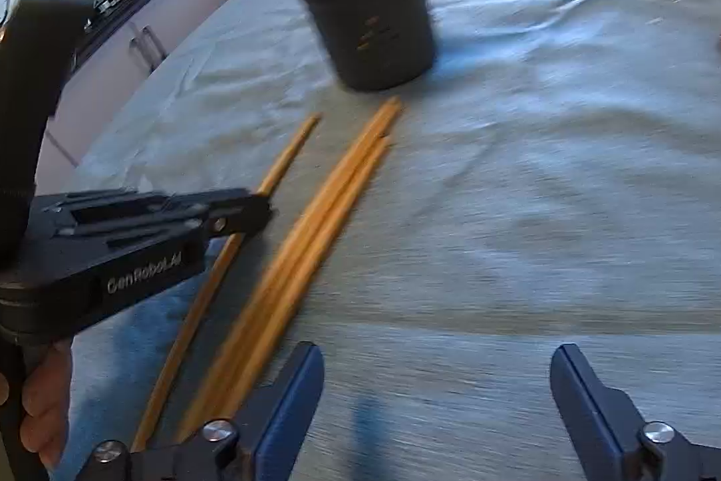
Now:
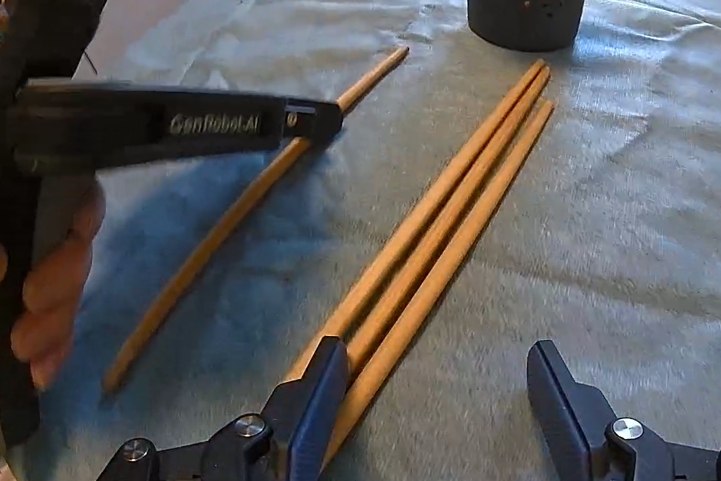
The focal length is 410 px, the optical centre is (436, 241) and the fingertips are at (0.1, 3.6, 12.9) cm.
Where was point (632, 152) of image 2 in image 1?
[476, 168]
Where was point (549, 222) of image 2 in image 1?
[376, 266]
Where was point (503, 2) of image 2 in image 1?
[345, 53]
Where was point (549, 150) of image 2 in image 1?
[385, 189]
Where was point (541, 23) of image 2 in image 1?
[388, 59]
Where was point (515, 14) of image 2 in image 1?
[357, 60]
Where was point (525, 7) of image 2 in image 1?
[360, 52]
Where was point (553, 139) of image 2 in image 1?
[391, 177]
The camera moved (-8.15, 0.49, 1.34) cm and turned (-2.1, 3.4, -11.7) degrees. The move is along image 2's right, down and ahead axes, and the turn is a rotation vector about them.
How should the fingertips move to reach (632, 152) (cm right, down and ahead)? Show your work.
Same point in image 1: (476, 168)
Lens distortion: too large to triangulate
Estimated depth ≈ 18.0 cm
Right of the camera ≈ 9.6 cm
Down from the camera ≈ -4.3 cm
Offset = (right, down, depth) - fingertips = (9.6, -4.3, 18.0) - (0.1, 3.6, 12.9) = (9.5, -7.9, 5.1) cm
Between the fingers? no
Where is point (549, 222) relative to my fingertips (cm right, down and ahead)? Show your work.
Same point in image 1: (376, 266)
Lens distortion: small
With the camera's turn undone = (376, 266) rotated by (2.1, -3.4, 11.7) degrees = (349, 236)
Shift in x = 349 - 549 = -200 px
Pixels from centre = 349 - 436 = -87 px
Depth = (focal length · move right - pixels from centre · move ahead) / shift = (410 · (-8.15) - (-87) · 1.34) / (-200) = (-3341.5 - (-116.58)) / (-200) = -3224.92 / (-200) = 16.1 cm
Right of the camera ≈ 4.6 cm
Down from the camera ≈ -0.8 cm
Offset = (right, down, depth) - fingertips = (4.6, -0.8, 16.1) - (0.1, 3.6, 12.9) = (4.5, -4.4, 3.2) cm
Between the fingers? no
